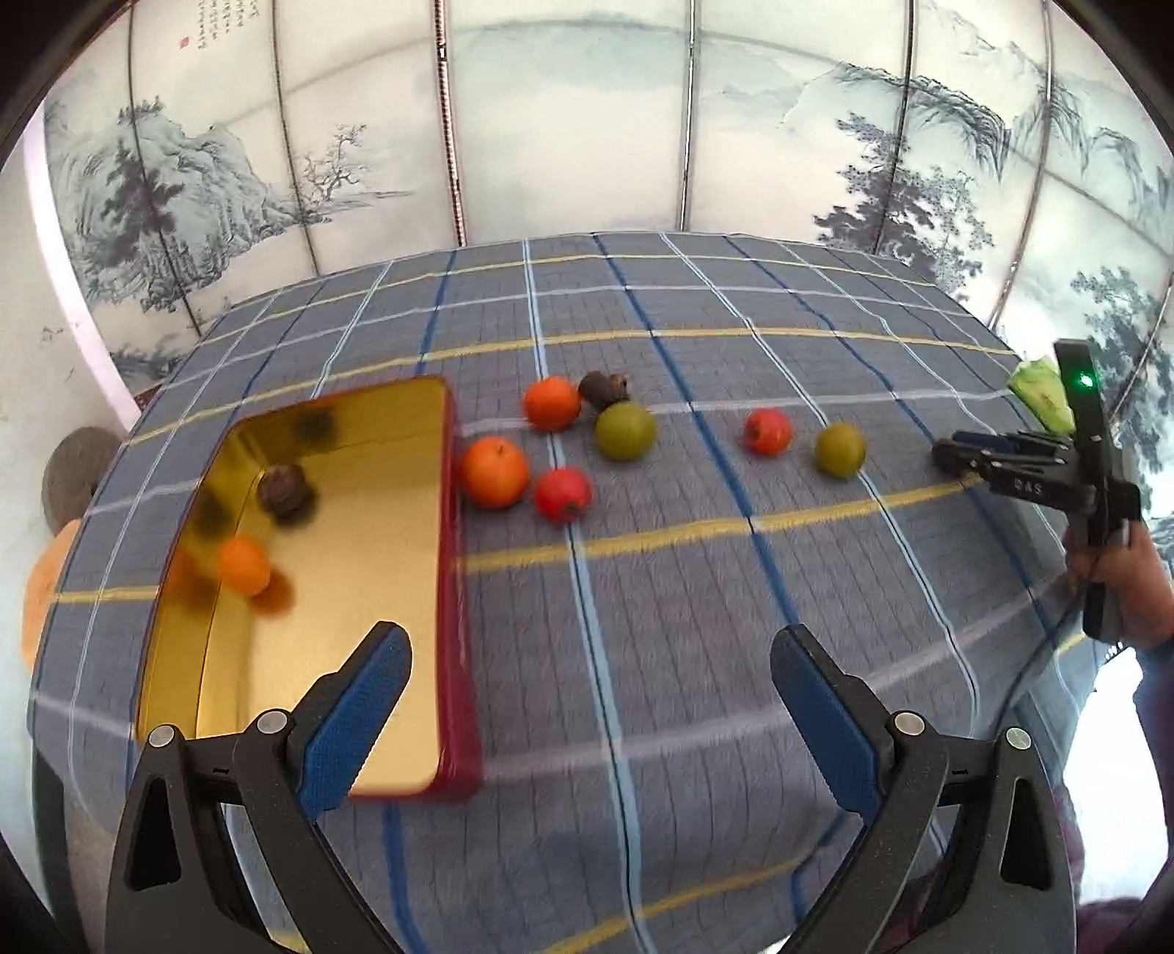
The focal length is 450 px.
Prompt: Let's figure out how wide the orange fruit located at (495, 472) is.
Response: 40 millimeters

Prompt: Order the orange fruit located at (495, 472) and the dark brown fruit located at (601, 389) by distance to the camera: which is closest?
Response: the orange fruit

